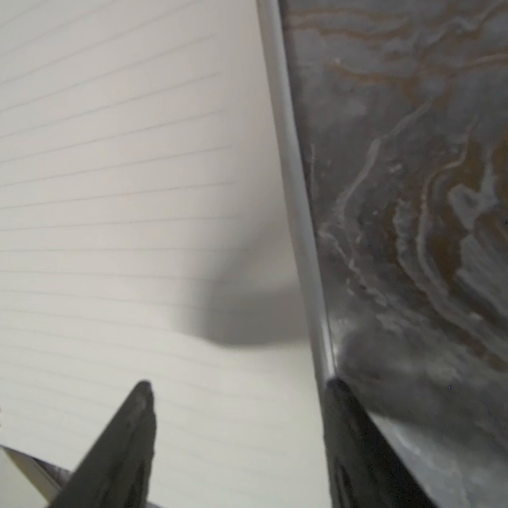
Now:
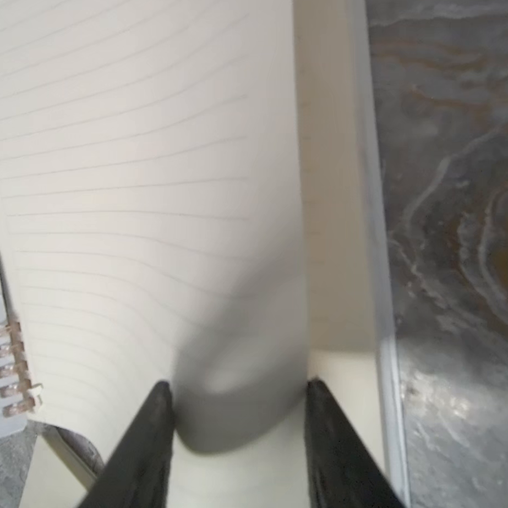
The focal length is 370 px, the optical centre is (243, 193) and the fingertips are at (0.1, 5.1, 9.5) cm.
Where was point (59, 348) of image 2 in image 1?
[16, 370]
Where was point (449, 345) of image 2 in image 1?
[392, 346]
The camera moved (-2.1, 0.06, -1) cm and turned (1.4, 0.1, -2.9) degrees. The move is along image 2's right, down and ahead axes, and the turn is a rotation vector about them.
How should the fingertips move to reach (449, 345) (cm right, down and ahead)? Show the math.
In image 1: (392, 346)
Lens distortion: small
Corrected for the turn = (392, 346) rotated by (-1.4, -0.1, 2.9) degrees = (385, 364)
Parallax in x = 385 - 449 = -64 px
Pixels from centre = 385 - 243 = 142 px
Depth = (focal length × move right - pixels from centre × move ahead) / parallax = (370 × (-2.1) - 142 × (-1)) / (-64) = (-777 - (-142)) / (-64) = -635 / (-64) = 9.9 cm
Right of the camera ≈ 5.5 cm
Down from the camera ≈ 3.8 cm
Offset = (right, down, depth) - fingertips = (5.5, 3.8, 9.9) - (0.1, 5.1, 9.5) = (5.4, -1.3, 0.4) cm
Between the fingers? no
